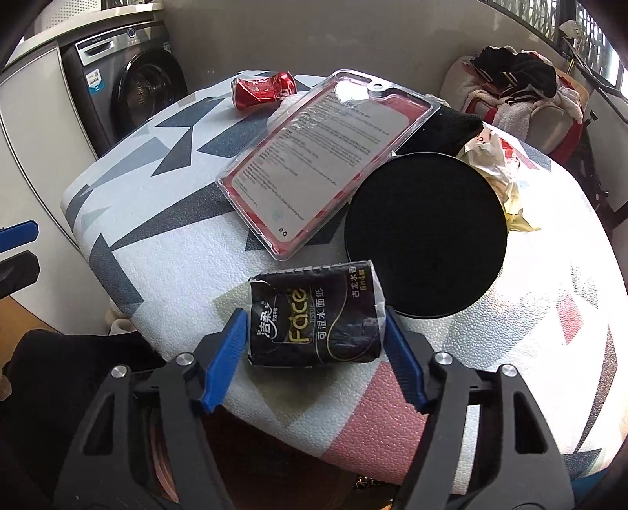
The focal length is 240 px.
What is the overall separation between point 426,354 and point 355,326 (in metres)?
0.035

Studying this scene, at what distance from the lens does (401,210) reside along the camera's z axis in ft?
0.397

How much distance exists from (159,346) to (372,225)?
155mm

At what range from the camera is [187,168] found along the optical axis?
0.760 ft

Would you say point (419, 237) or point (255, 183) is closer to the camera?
point (419, 237)

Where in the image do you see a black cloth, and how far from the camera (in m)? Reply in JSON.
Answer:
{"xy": [451, 126], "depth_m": 0.130}

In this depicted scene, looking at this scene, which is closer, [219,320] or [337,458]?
[337,458]

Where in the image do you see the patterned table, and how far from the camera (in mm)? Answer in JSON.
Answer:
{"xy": [165, 251], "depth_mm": 164}

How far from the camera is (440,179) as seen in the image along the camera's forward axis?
112 millimetres

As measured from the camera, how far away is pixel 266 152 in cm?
18.3

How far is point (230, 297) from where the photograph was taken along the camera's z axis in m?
0.142

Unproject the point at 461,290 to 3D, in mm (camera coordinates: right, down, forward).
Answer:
(72, 19, 101)

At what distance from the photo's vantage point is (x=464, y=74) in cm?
70.2

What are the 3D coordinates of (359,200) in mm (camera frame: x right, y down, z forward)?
(25, -29, 134)

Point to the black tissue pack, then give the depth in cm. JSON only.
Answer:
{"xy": [314, 318], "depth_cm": 10.8}

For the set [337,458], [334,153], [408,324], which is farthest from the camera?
[334,153]

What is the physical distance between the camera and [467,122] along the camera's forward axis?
0.127 m

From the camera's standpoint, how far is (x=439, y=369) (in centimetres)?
6.8

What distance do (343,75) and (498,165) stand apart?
6.12 inches

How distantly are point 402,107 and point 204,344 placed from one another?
0.631 ft
